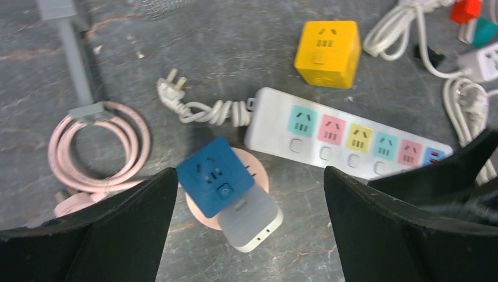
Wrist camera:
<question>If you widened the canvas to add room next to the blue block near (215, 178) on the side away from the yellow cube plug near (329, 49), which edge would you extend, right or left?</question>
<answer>Left.</answer>
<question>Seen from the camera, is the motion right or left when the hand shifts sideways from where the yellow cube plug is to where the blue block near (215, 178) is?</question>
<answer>Left.</answer>
